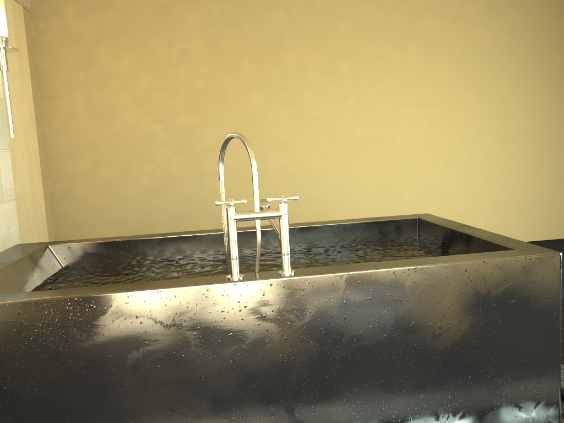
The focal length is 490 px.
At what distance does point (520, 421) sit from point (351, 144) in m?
3.52

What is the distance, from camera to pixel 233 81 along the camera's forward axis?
15.5ft

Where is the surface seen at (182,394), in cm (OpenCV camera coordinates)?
(-31, 59, 152)

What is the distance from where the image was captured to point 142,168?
4697 millimetres

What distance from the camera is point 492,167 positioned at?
515cm

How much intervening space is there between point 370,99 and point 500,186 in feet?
5.54

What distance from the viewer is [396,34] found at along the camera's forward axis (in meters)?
4.87

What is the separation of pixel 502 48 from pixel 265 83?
8.15 ft

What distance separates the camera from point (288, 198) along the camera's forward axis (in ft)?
5.05

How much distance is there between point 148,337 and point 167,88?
3.57 m

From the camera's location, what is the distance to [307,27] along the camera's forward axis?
4.75 m

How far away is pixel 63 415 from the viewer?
1.48 m

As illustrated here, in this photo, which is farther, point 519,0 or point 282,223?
point 519,0

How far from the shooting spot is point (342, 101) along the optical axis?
16.0 feet

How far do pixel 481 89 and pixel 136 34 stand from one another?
3.48 m

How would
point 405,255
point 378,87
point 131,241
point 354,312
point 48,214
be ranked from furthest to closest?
1. point 378,87
2. point 48,214
3. point 131,241
4. point 405,255
5. point 354,312

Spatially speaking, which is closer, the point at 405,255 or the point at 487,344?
the point at 487,344

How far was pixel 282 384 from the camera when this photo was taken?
5.10ft

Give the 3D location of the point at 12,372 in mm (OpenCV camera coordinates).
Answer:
(-795, 496, 1443)

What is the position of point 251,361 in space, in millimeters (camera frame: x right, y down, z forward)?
(-94, 492, 1532)

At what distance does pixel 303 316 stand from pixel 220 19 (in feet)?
12.5

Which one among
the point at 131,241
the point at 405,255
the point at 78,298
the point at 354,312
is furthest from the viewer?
the point at 131,241
